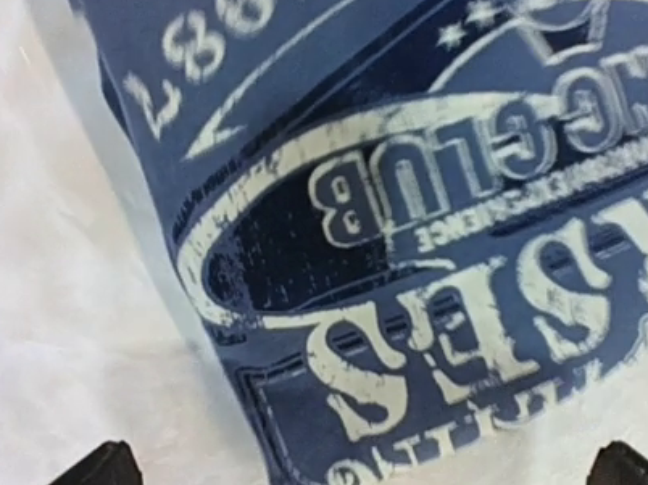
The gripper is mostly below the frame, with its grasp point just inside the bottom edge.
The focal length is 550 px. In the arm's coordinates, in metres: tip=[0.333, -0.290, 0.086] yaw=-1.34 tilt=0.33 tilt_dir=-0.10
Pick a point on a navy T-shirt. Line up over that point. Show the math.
Navy T-shirt: pixel (479, 99)
Where the gripper would land: (339, 354)
Offset right in the image ≈ 0.040 m
Offset up in the image ≈ 0.074 m
Image right, in the arm's axes = (cos(yaw), sin(yaw)) = (cos(-1.34), sin(-1.34)) = (0.229, -0.973)
Image up, in the arm's axes = (-sin(yaw), cos(yaw)) = (0.973, 0.229)
Move = offset right × image right + offset up × image up = 0.040 × (0.229, -0.973) + 0.074 × (0.973, 0.229) = (0.081, -0.022) m
Target = tip + move = (0.333, -0.290) + (0.081, -0.022) = (0.414, -0.312) m
Distance to move = √(0.081² + (-0.022)²) = 0.084 m
Lined up already (within 0.02 m)? 0.084 ≥ 0.02, so no
